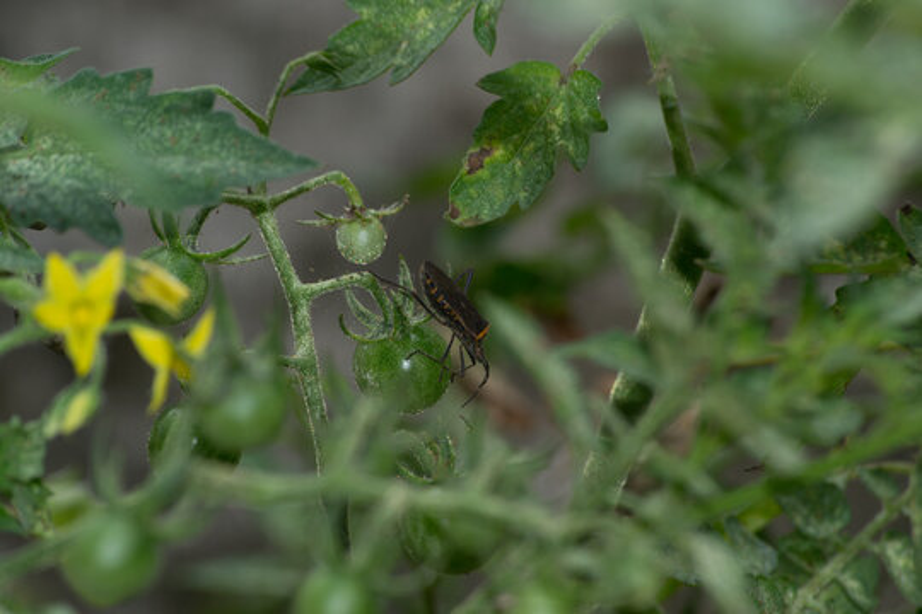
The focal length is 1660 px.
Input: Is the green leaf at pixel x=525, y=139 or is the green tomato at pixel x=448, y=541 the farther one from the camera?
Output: The more distant is the green leaf.
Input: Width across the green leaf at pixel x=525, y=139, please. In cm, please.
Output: 2.1 centimeters
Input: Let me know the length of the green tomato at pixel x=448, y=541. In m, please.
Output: Approximately 0.013 meters.
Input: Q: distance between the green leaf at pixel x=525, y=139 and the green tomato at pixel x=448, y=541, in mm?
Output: 80 millimeters or so.
